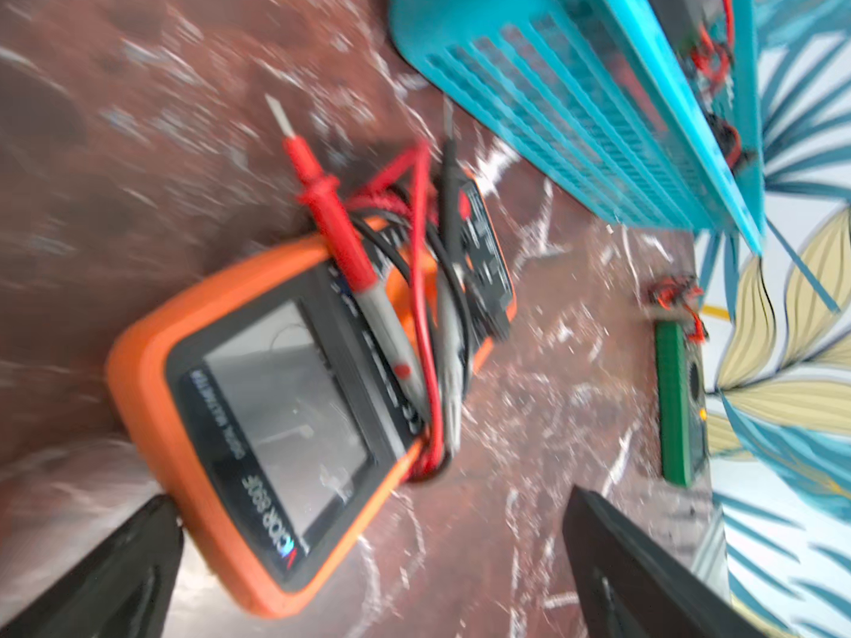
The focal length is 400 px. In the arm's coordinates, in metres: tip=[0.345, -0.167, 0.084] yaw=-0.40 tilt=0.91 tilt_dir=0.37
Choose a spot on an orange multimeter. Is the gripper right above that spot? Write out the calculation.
Orange multimeter: pixel (274, 421)
Going straight down, the gripper lands at: (321, 483)
Offset right in the image ≈ -0.014 m
Offset up in the image ≈ 0.017 m
Image right, in the arm's axes = (cos(yaw), sin(yaw)) = (cos(-0.40), sin(-0.40)) = (0.921, -0.389)
Image up, in the arm's axes = (-sin(yaw), cos(yaw)) = (0.389, 0.921)
Move = offset right * image right + offset up * image up = -0.014 * (0.921, -0.389) + 0.017 * (0.389, 0.921) = (-0.006, 0.021) m
New position = tip + move = (0.345, -0.167) + (-0.006, 0.021) = (0.339, -0.146) m
Length of the move = sqrt((-0.006)^2 + 0.021^2) = 0.022 m
Lined up (within 0.02 m)? 0.022 >= 0.02, so no
